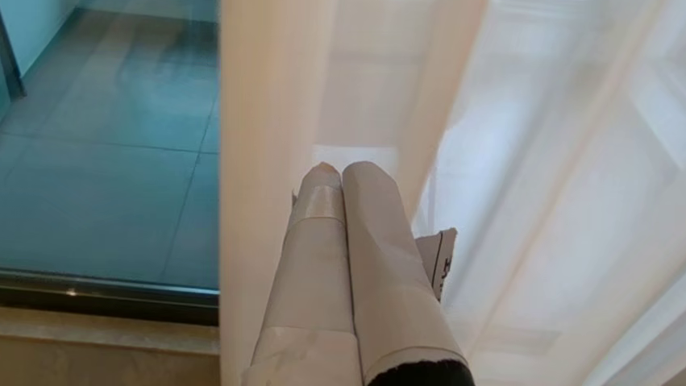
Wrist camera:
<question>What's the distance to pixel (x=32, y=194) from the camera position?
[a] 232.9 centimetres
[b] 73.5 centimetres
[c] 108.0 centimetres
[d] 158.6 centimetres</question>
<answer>c</answer>
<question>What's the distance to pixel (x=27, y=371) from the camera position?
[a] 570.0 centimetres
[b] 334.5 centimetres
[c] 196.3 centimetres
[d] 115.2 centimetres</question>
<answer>d</answer>
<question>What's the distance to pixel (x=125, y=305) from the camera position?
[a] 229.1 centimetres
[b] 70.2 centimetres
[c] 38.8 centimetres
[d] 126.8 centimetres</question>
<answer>d</answer>
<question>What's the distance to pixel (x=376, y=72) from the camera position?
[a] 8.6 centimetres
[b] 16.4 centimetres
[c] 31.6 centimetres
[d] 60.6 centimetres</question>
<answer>d</answer>
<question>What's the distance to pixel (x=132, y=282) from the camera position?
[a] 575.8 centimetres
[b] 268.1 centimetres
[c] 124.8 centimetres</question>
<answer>c</answer>
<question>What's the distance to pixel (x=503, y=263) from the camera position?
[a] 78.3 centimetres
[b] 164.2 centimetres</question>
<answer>a</answer>
